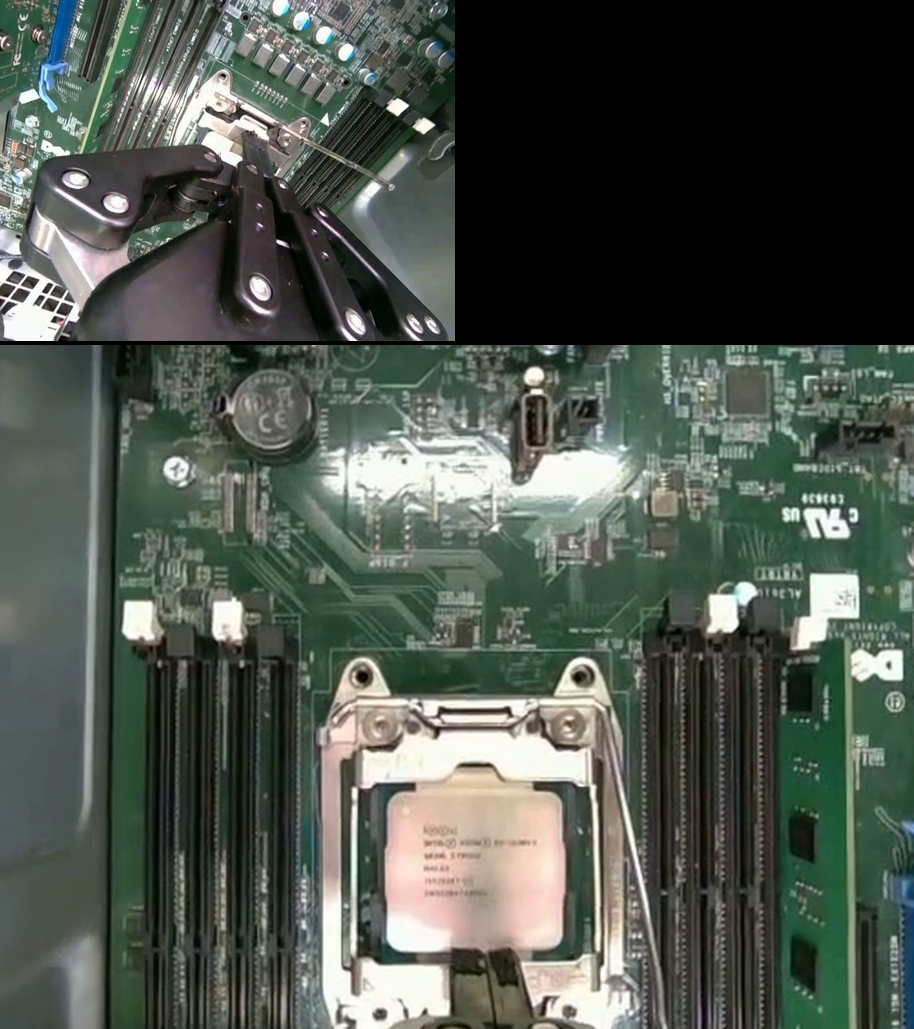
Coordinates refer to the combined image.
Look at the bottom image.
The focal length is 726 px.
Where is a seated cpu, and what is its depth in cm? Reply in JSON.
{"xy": [474, 865], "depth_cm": 17.3}
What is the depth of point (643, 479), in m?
0.185
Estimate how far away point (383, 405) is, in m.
0.184
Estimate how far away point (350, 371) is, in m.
0.184
